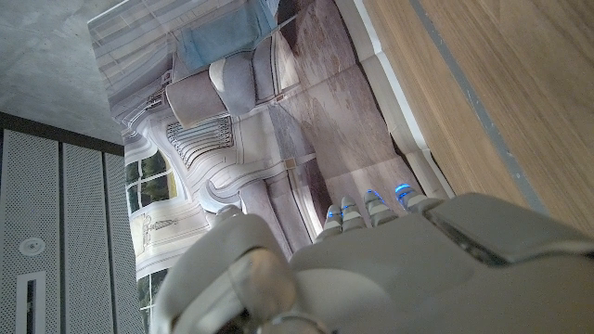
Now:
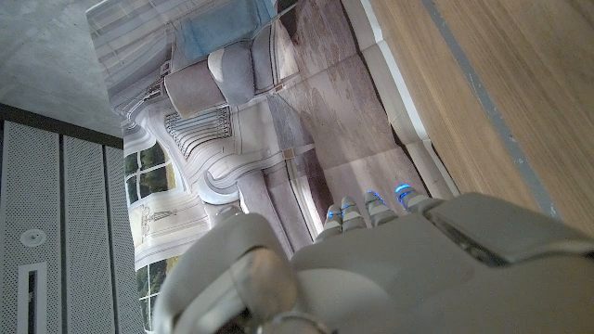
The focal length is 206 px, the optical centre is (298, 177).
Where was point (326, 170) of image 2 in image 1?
[327, 179]
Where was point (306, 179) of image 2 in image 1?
[308, 189]
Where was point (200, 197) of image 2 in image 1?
[201, 205]
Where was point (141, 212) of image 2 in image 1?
[142, 221]
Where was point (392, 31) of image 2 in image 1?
[390, 43]
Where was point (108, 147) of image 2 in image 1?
[108, 155]
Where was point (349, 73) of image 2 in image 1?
[349, 84]
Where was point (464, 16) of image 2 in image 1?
[461, 36]
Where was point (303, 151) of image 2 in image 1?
[304, 161]
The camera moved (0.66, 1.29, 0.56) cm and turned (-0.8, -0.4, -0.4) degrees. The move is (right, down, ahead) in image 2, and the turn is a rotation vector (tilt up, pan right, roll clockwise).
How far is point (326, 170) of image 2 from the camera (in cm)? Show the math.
Match in image 1: (327, 179)
Lens distortion: small
Corrected for the turn = (327, 179) rotated by (0.8, 0.4, 0.4) degrees = (328, 176)
Shift in y = 176 - 170 = 6 px, too small to triangulate
Depth ≈ 41.4 cm
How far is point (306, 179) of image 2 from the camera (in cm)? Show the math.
Match in image 1: (308, 189)
Lens distortion: small
Corrected for the turn = (308, 189) rotated by (0.8, 0.4, 0.4) degrees = (309, 186)
Shift in y = 186 - 179 = 7 px, too small to triangulate
Depth ≈ 40.9 cm
